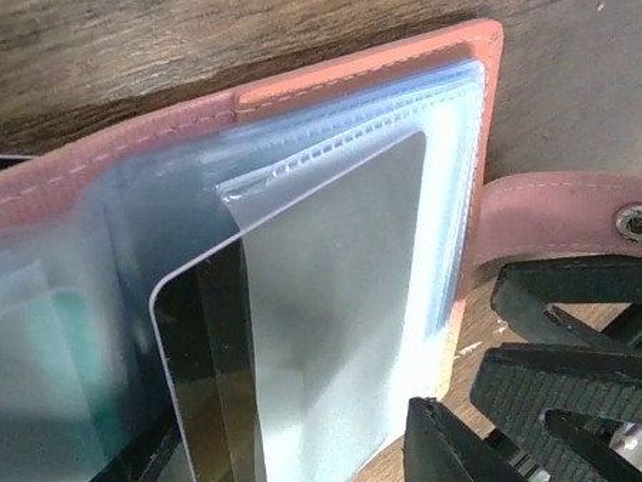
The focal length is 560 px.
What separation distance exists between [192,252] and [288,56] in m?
0.031

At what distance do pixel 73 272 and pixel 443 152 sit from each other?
2.61 inches

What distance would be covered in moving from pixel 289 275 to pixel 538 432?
0.069 meters

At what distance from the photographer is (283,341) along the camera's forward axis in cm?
9.0

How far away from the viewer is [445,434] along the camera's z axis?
0.078 m

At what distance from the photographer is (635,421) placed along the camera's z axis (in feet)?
0.343

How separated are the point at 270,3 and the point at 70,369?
0.054m

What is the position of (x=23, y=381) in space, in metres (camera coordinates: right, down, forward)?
(-0.035, 0.017, 0.065)

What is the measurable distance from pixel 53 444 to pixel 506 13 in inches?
4.16

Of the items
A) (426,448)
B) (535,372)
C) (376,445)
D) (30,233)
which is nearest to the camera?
(30,233)

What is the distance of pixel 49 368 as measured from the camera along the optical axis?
6.7cm

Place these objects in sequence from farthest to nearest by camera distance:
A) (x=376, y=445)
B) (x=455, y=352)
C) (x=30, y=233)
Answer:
1. (x=455, y=352)
2. (x=376, y=445)
3. (x=30, y=233)

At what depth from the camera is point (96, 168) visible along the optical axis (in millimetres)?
64

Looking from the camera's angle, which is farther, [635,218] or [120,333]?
[635,218]

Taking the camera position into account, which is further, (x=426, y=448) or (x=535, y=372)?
(x=535, y=372)

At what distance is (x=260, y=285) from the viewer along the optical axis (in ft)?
0.259

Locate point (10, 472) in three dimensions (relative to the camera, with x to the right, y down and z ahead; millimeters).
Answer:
(-39, 29, 70)

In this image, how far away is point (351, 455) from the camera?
136mm

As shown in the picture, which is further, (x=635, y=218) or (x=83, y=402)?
(x=635, y=218)

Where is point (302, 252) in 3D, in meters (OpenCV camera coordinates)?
(-0.003, 0.002, 0.084)

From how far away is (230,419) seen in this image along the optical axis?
8.6 centimetres

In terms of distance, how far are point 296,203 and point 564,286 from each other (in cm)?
9.3

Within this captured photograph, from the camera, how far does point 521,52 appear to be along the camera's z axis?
0.382 ft
